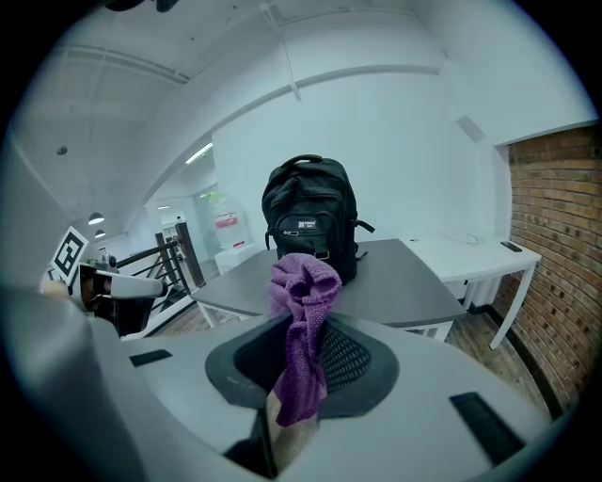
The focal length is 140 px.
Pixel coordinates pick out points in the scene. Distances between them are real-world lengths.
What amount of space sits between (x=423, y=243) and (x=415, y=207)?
27.3 cm

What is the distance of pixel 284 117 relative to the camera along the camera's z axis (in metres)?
0.946

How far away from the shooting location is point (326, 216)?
0.417 meters

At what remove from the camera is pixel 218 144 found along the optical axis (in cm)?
120.4

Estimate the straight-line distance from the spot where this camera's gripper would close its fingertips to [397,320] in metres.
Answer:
0.387

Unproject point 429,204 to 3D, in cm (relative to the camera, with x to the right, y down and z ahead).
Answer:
(91.4, -26.9, 80.4)

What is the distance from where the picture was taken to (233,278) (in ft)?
2.605

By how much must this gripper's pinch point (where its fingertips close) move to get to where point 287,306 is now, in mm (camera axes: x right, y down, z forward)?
(-5, -3, -2)

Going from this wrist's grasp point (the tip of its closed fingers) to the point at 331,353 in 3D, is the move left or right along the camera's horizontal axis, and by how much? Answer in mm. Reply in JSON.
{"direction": "right", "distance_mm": 26}

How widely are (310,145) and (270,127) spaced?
16.61 inches

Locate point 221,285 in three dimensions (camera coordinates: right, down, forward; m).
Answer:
(-0.462, 0.248, 0.714)

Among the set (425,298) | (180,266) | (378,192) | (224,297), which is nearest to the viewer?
(425,298)

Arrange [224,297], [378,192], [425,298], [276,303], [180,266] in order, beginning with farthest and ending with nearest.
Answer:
[180,266]
[378,192]
[224,297]
[425,298]
[276,303]

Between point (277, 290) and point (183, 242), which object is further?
point (183, 242)

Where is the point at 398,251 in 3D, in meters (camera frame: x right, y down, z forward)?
(0.559, 0.059, 0.738)

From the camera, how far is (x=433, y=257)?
0.574 m

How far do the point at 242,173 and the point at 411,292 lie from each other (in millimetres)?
1496

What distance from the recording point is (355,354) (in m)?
0.061

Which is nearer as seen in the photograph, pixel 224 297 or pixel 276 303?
pixel 276 303

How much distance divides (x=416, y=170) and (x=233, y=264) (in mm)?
1557

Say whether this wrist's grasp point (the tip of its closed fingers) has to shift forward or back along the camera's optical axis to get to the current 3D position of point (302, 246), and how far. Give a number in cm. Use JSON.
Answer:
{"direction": "forward", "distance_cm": 34.5}

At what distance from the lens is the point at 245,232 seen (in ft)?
4.073

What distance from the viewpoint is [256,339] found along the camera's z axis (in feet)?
0.215

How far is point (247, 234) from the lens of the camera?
126.5 centimetres

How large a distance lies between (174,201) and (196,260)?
266.7cm

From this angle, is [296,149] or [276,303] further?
[296,149]

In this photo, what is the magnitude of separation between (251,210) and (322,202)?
1033 millimetres
